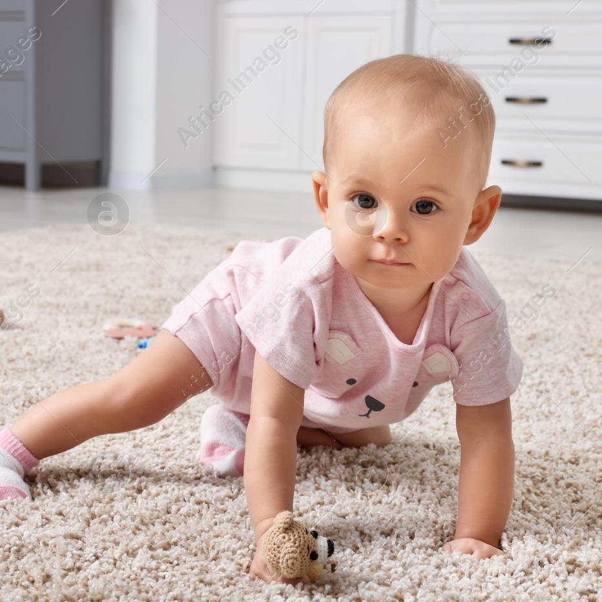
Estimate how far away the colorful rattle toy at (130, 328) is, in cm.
129.6
